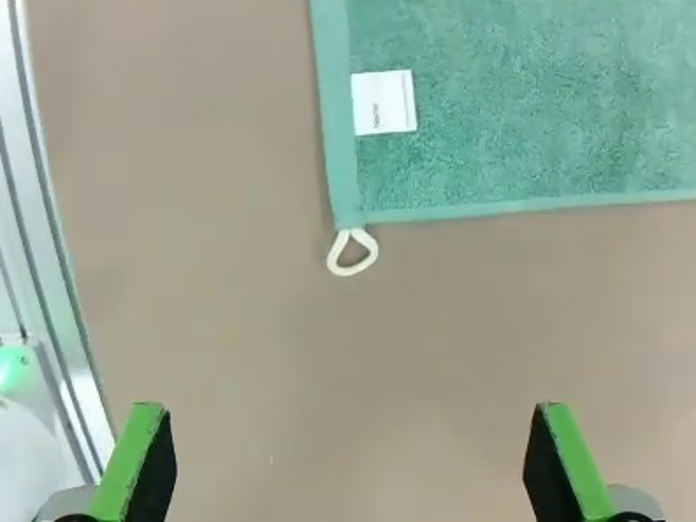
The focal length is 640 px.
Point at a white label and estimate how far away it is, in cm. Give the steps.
Position in the image: (382, 97)
Edges: (382, 73), (386, 133)
Size in pixels = sqrt((386 - 382)^2 + (133 - 73)^2) = 60 px
Real size: about 3.1 cm
Distance = focal length * real size / size in pixels = 640 * 3.1 / 60 = 33.1 cm
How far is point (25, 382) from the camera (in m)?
0.538
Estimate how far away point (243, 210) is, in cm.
34.4
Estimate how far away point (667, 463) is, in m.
0.430
